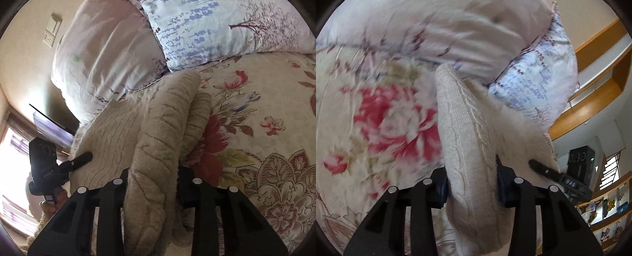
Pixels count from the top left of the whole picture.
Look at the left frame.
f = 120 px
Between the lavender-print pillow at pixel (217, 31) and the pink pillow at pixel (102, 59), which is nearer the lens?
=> Going with the lavender-print pillow.
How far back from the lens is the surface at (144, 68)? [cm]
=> Somewhere near 25 centimeters.
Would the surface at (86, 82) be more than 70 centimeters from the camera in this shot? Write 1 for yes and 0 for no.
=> 0
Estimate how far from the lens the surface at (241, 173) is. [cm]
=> I'd say 9 centimeters.
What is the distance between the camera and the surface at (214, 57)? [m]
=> Approximately 0.17 meters.
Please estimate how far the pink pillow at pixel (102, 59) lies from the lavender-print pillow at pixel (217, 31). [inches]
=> About 10 inches apart.
